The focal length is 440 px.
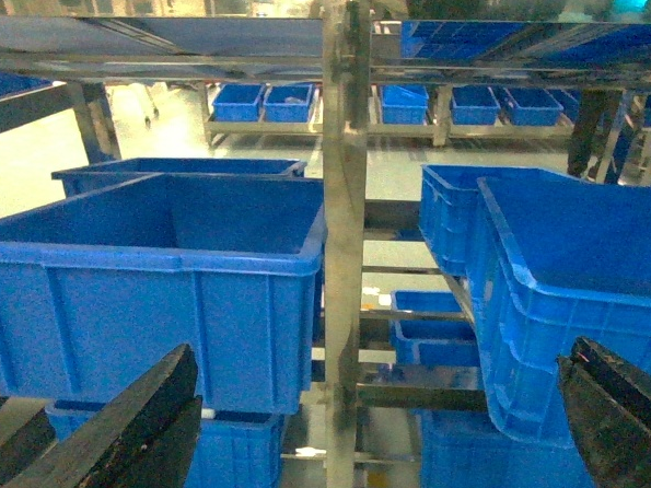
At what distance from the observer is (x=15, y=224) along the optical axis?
501mm

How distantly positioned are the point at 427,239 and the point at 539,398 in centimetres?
65.2

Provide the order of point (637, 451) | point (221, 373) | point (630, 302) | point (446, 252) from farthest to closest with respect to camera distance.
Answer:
point (446, 252)
point (221, 373)
point (630, 302)
point (637, 451)

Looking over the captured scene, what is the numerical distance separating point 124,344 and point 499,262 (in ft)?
1.30

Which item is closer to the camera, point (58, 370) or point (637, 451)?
point (637, 451)

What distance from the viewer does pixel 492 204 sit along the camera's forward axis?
0.60 m

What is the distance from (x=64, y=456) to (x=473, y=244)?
72.4cm

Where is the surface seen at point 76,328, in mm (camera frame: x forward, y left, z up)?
(428, 236, -81)

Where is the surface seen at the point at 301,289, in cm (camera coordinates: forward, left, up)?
(39.8, 2.1, -4.1)

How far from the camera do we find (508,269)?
1.396ft

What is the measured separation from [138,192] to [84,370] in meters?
0.39

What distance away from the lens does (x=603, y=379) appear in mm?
83

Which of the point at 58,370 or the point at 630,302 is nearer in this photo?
the point at 630,302

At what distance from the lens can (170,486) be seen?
90mm

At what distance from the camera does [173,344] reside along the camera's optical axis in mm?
421

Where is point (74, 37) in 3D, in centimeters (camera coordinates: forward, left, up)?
(48.2, 26.1, 21.6)

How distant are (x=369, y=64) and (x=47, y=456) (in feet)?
1.09

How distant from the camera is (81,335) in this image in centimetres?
42.9

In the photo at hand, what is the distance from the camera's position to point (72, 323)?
42.6 centimetres

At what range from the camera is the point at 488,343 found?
20.41 inches

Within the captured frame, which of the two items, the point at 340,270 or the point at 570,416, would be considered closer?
the point at 570,416

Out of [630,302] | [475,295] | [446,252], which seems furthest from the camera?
[446,252]

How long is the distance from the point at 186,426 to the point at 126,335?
36.6 centimetres
